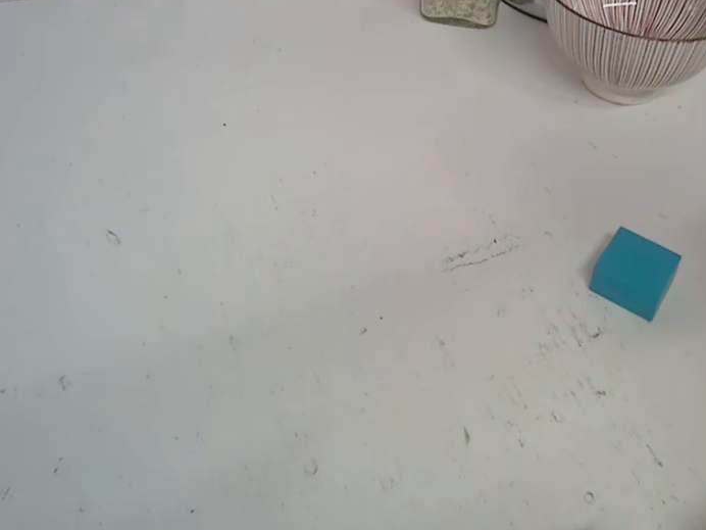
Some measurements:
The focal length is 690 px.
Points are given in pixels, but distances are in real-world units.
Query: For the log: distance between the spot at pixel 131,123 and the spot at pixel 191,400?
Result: 0.164m.
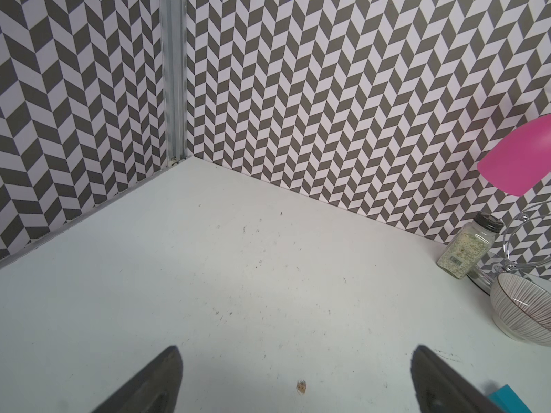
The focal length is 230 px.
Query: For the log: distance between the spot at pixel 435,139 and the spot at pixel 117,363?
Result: 0.578m.
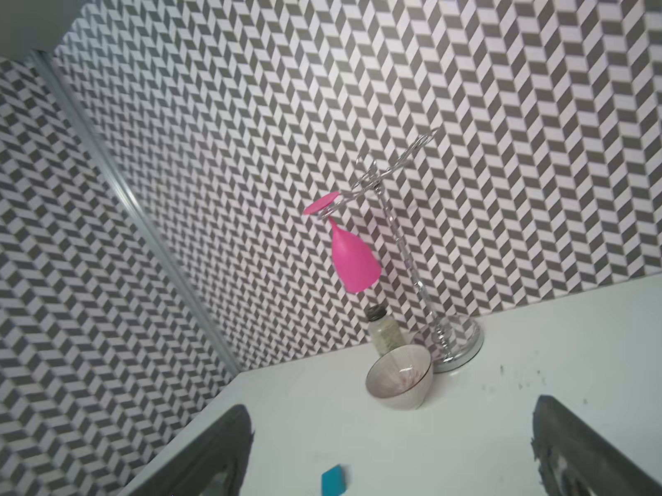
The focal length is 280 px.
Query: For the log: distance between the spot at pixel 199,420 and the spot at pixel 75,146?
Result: 0.756m.
